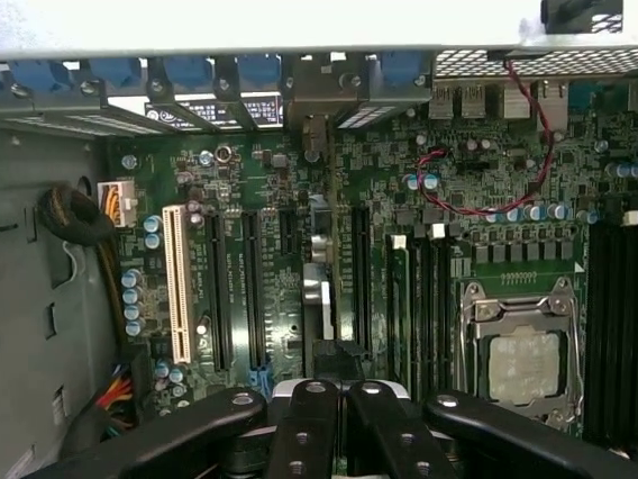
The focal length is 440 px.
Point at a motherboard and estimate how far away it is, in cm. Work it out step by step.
Location: (254, 231)
Opposite edges: (124, 271), (588, 257)
Size in pixels = √((588 - 124)² + (271 - 257)²) = 464 px
Real size ≈ 27.0 cm
Distance = focal length · real size / size in pixels = 440 · 27.0 / 464 = 25.6 cm
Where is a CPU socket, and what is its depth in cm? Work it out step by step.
Location: (519, 343)
Opposite edges: (459, 358), (579, 352)
Size in pixels = √((579 - 459)² + (358 - 352)²) = 120 px
Real size ≈ 7.4 cm
Distance = focal length · real size / size in pixels = 440 · 7.4 / 120 = 27.1 cm
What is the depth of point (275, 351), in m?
0.256
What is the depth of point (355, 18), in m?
0.096
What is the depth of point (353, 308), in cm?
25.6
